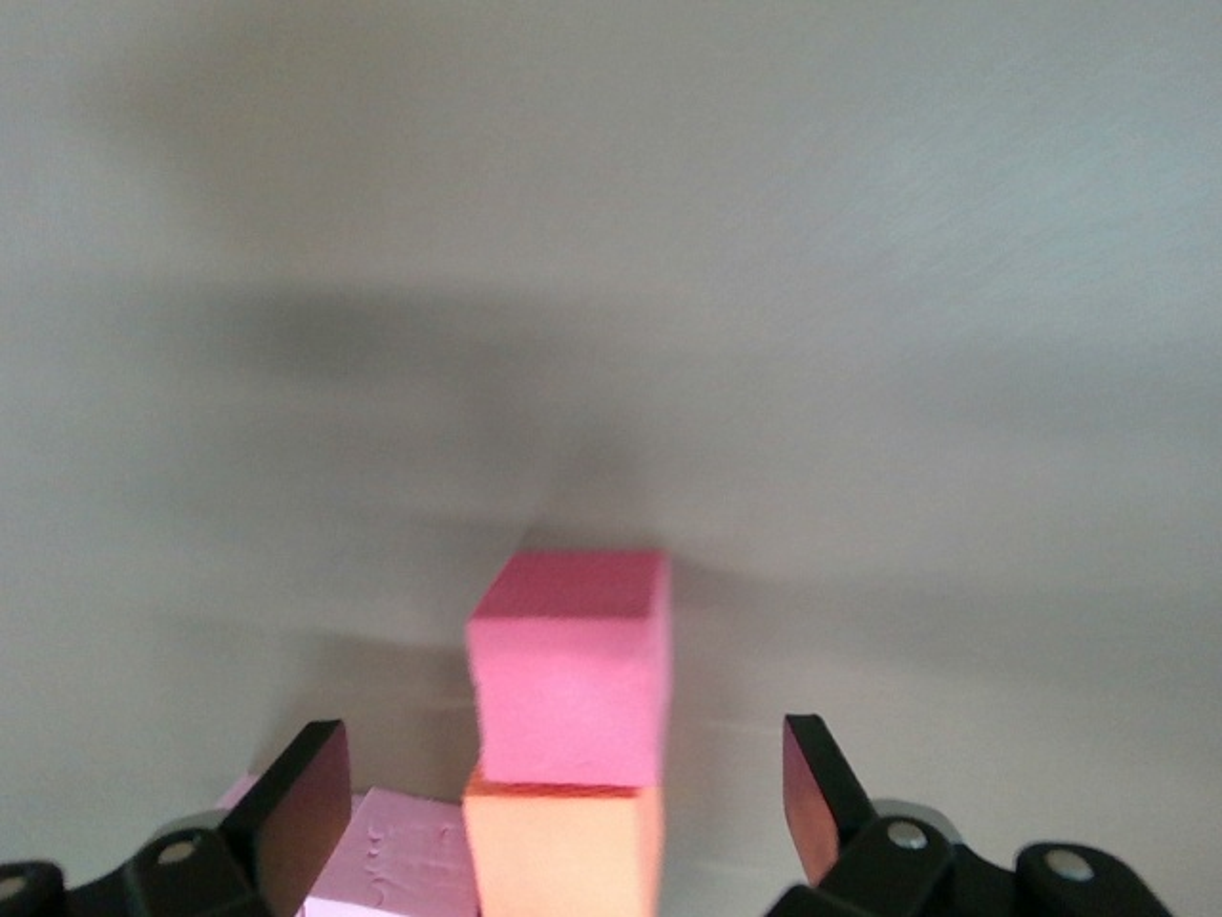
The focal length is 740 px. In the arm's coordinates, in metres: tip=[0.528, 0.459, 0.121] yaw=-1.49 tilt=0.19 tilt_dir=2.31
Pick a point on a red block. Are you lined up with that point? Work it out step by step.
Red block: at (571, 665)
Spot straight below the gripper: (613, 598)
Error right in the image ≈ -0.011 m
Error up in the image ≈ -0.017 m
Image right, in the arm's axes = (cos(yaw), sin(yaw)) = (cos(-1.49), sin(-1.49)) = (0.081, -0.997)
Image up, in the arm's axes = (-sin(yaw), cos(yaw)) = (0.997, 0.081)
Move = error right × image right + error up × image up = -0.011 × (0.081, -0.997) + (-0.017) × (0.997, 0.081) = (-0.018, 0.010) m
New position = tip + move = (0.528, 0.459) + (-0.018, 0.010) = (0.510, 0.469) m
Distance to move = √((-0.018)² + 0.010²) = 0.021 m
Lined up (within 0.02 m)? 0.021 ≥ 0.02, so no
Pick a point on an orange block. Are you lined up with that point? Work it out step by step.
Orange block: at (564, 853)
Spot straight below the gripper: (613, 598)
Error right in the image ≈ -0.016 m
Error up in the image ≈ -0.086 m
Image right, in the arm's axes = (cos(yaw), sin(yaw)) = (cos(-1.49), sin(-1.49)) = (0.081, -0.997)
Image up, in the arm's axes = (-sin(yaw), cos(yaw)) = (0.997, 0.081)
Move = error right × image right + error up × image up = -0.016 × (0.081, -0.997) + (-0.086) × (0.997, 0.081) = (-0.087, 0.009) m
New position = tip + move = (0.528, 0.459) + (-0.087, 0.009) = (0.441, 0.468) m
Distance to move = √((-0.087)² + 0.009²) = 0.087 m
Lined up (within 0.02 m)? 0.087 ≥ 0.02, so no
